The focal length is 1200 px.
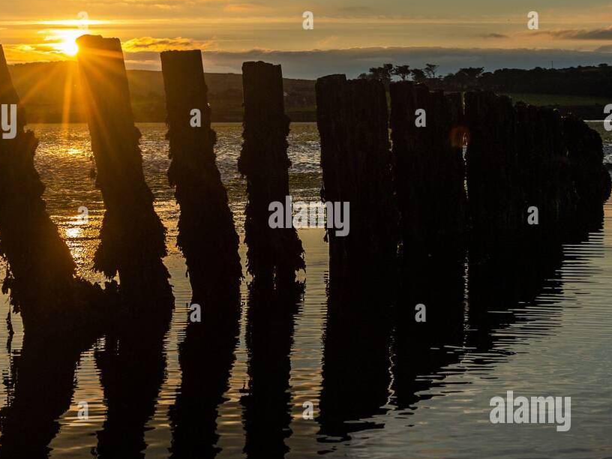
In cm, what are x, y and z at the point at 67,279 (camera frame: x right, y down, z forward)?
(-317, 66, 1598)

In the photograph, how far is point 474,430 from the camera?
35.8 feet

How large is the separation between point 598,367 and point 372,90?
848 centimetres

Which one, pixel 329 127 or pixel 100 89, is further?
pixel 329 127

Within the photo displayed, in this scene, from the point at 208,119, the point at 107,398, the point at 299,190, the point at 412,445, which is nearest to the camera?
the point at 412,445

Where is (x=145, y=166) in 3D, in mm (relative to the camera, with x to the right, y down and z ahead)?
(-7211, -2839, 54016)

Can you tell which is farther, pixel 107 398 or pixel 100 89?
pixel 100 89

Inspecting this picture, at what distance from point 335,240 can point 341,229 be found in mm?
208

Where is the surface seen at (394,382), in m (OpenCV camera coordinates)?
(0.97, 1.66, 13.05)

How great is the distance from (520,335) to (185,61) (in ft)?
21.9

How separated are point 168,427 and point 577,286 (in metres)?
9.91

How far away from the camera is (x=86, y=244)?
79.1 ft

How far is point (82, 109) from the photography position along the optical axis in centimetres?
1693

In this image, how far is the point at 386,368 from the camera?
45.1 feet

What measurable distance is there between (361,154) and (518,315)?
4715mm

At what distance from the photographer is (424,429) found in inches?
433

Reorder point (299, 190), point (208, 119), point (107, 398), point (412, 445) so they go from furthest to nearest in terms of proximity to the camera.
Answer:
point (299, 190) → point (208, 119) → point (107, 398) → point (412, 445)

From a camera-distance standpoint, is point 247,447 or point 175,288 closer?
point 247,447

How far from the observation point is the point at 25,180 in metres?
15.7

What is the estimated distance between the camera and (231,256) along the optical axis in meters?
18.5

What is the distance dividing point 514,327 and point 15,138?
703cm

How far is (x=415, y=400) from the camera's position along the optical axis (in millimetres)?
12140

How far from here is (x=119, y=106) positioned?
676 inches
